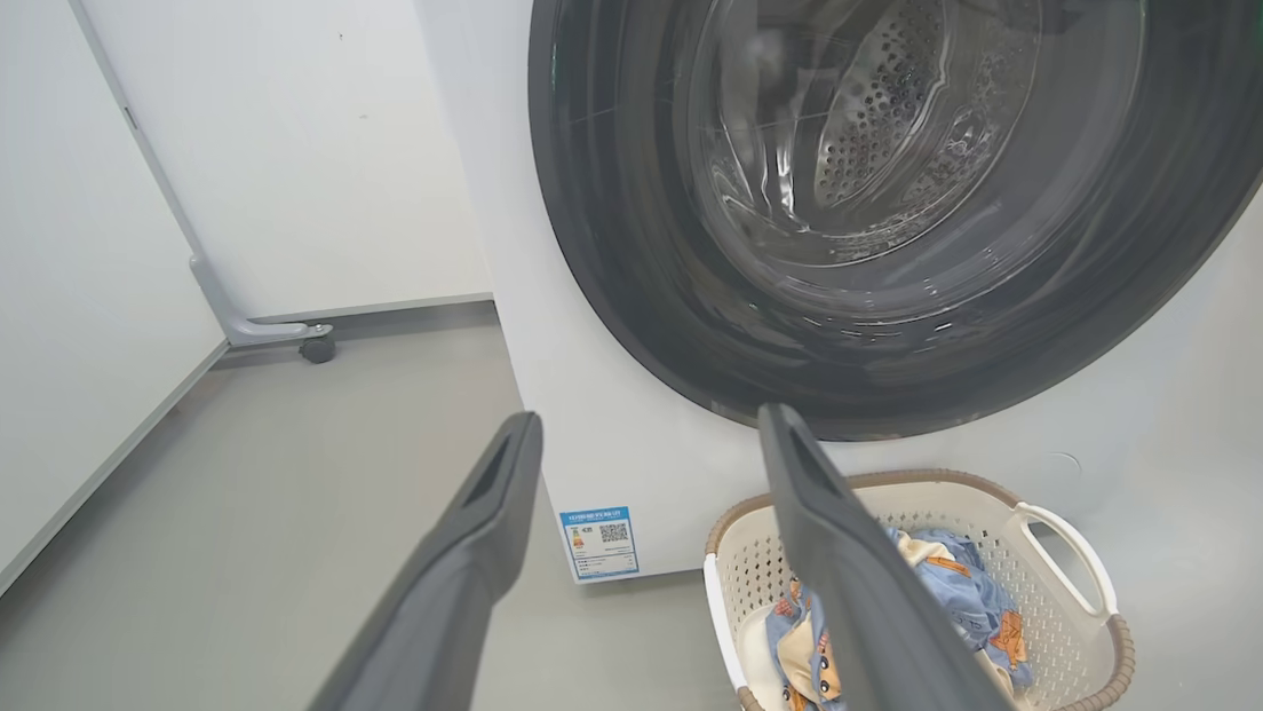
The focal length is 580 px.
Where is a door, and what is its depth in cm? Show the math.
Location: (616, 265)
Edge pixels: (540, 180), (1262, 180)
Size in the image = 1262 - 540 = 722 px
Actual size: about 46.0 cm
Distance from the camera = focal length * actual size / size in the image = 580 * 46.0 / 722 = 37.0 cm
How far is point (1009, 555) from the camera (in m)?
0.488
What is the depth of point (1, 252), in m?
0.639
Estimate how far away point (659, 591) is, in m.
0.605
